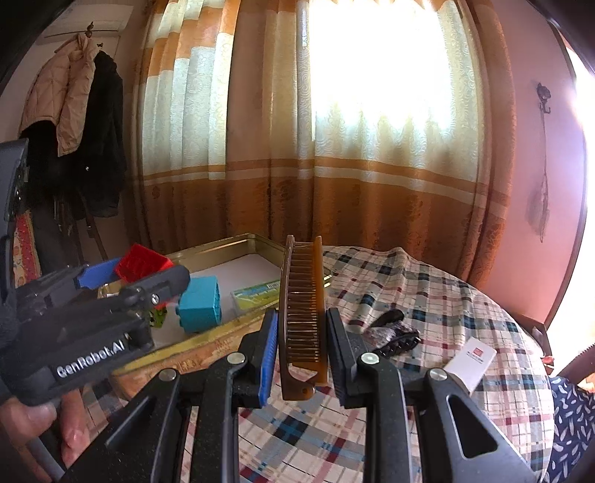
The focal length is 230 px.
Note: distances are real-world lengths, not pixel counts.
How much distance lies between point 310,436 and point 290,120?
816 millimetres

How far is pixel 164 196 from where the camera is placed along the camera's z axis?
44.00 inches

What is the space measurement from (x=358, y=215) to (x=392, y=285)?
380 millimetres

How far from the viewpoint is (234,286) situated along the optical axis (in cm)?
32.8

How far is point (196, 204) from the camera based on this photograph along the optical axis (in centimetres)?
99.5

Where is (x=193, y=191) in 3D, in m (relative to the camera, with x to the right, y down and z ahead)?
(-0.509, -0.308, 0.976)

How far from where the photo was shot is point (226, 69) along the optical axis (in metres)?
0.679

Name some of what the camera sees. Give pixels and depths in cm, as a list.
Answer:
- green packet [256,294]: 26.8 cm
- tin [222,249]: 37.9 cm
- comb [303,315]: 11.3 cm
- white box [470,361]: 16.6 cm
- cloth [446,297]: 30.8 cm
- clip [389,334]: 21.4 cm

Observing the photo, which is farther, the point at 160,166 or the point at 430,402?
the point at 160,166

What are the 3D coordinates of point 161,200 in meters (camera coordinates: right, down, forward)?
(-0.817, -0.328, 1.138)

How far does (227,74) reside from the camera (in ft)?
2.256

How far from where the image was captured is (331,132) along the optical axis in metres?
0.625

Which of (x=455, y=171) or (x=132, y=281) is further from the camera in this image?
(x=455, y=171)

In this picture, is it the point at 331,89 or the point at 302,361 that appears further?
the point at 331,89

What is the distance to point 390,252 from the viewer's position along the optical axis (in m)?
0.443

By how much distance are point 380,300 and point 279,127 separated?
0.672 meters

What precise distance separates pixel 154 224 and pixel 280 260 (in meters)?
1.256

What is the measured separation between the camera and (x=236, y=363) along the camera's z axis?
0.073 meters
